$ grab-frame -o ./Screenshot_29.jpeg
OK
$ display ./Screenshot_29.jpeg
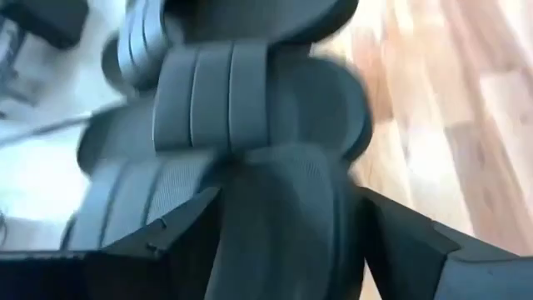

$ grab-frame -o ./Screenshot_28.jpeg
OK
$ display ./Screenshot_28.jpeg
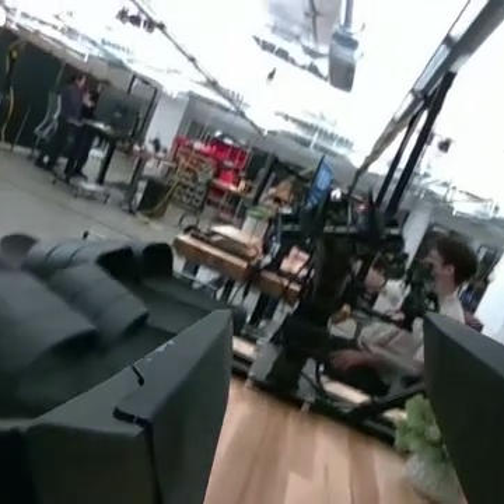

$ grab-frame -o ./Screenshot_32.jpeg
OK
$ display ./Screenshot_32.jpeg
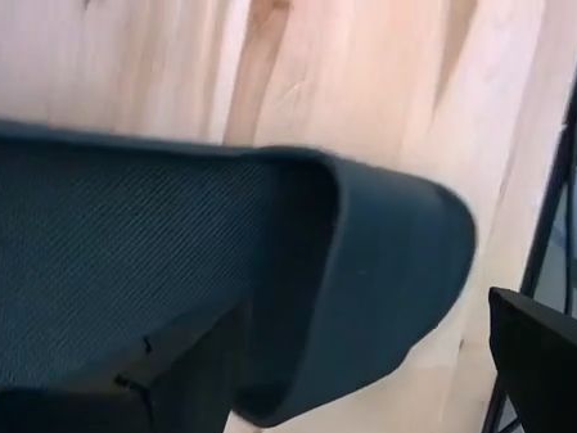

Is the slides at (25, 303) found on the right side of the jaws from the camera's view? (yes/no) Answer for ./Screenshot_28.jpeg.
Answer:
No.
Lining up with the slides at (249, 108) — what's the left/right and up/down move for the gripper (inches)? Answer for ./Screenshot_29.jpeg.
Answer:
0.8 in left and 1.0 in up.
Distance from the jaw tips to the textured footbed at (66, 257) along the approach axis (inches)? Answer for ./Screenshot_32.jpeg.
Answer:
Looks like 0.7 in.
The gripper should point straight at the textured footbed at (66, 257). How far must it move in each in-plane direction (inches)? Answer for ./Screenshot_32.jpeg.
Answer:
Correction is 3.6 in left and 0.3 in up.
